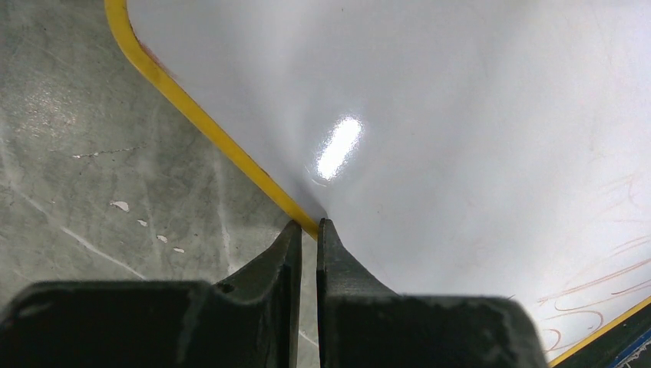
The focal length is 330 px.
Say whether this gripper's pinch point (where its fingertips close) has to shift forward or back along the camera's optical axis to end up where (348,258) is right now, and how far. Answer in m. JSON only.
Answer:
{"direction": "back", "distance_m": 0.052}

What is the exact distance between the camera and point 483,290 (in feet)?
0.657

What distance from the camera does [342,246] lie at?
108 millimetres

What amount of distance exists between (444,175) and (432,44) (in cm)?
5.9

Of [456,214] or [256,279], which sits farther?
[456,214]

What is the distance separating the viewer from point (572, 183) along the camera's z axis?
0.176m

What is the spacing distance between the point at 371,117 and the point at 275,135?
0.129 ft

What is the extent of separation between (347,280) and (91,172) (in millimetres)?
105

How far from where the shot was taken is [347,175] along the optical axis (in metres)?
0.145

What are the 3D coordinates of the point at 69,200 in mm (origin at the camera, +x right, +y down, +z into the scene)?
(-97, 5, 125)

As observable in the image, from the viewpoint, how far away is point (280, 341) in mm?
64

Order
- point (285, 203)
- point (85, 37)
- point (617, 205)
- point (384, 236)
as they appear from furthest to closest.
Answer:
point (617, 205) → point (384, 236) → point (285, 203) → point (85, 37)

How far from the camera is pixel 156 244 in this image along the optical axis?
0.141m

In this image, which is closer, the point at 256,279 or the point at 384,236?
the point at 256,279

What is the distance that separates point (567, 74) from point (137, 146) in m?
0.183

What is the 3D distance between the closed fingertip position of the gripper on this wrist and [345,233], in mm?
20

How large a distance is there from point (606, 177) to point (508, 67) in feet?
0.323

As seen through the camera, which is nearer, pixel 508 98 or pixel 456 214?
pixel 508 98

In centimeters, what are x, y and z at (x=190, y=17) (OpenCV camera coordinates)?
(-4.4, -5.5, 10.7)

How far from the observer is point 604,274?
0.726 feet

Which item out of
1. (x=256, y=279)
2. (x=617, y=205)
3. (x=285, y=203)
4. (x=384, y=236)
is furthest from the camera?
(x=617, y=205)

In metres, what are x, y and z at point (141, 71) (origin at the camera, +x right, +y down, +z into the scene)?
(-0.062, -0.039, 0.111)

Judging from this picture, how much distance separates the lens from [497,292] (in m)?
0.205

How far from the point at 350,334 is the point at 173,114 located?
11.2cm

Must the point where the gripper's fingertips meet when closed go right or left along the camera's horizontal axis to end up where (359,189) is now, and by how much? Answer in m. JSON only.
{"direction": "right", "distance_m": 0.022}

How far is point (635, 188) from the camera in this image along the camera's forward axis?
0.617 ft

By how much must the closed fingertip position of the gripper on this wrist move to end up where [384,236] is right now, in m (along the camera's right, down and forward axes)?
(0.036, 0.008, 0.015)
